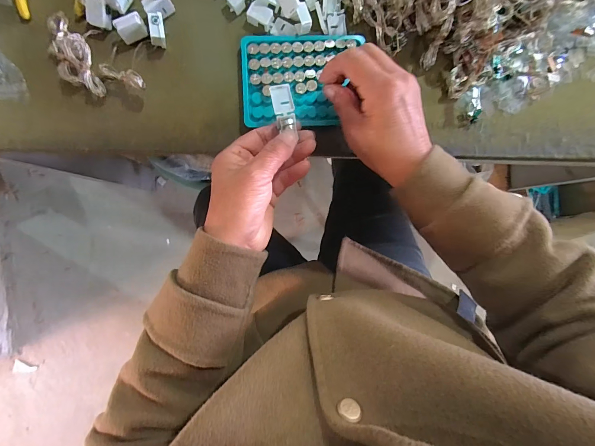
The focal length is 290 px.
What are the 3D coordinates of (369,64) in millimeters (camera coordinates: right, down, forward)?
(57, -126, 232)

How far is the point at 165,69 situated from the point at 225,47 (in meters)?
0.07

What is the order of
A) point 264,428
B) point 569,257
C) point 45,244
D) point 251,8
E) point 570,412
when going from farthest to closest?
point 45,244, point 251,8, point 569,257, point 264,428, point 570,412

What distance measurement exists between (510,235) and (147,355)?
315 mm

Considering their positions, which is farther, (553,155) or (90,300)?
(90,300)

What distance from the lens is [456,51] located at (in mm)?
315

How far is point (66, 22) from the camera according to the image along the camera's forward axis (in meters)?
0.29

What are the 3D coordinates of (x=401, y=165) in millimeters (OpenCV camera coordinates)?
(91, -50, 257)

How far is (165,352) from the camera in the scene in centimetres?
24.0

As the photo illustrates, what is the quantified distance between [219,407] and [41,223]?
43.24 inches

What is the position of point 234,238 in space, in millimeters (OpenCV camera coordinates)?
(-52, 12, 243)

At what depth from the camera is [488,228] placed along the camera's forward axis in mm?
242

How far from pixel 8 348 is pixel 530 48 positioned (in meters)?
1.45

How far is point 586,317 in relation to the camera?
231 mm

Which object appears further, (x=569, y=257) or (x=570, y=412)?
(x=569, y=257)

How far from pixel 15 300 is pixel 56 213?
304 millimetres

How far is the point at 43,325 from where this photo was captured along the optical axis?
967 mm

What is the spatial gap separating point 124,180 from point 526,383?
882mm

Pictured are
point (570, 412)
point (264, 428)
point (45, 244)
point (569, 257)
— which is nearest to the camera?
point (570, 412)

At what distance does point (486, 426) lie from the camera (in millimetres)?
161

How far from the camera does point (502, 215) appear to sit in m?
0.24

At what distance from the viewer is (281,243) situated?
547mm

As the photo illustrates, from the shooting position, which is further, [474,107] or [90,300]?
[90,300]
